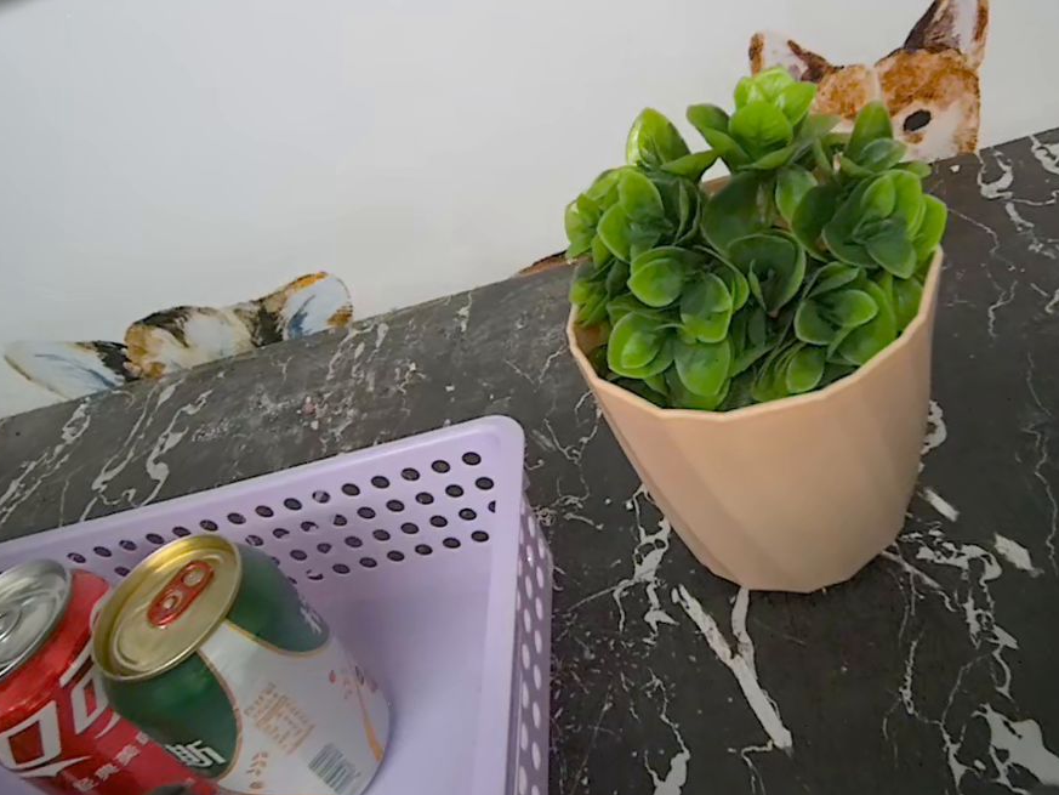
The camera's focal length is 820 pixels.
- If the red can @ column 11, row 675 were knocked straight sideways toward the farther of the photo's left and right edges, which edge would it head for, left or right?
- Right.
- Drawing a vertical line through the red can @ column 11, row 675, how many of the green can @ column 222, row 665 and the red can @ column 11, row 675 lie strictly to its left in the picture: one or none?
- None.
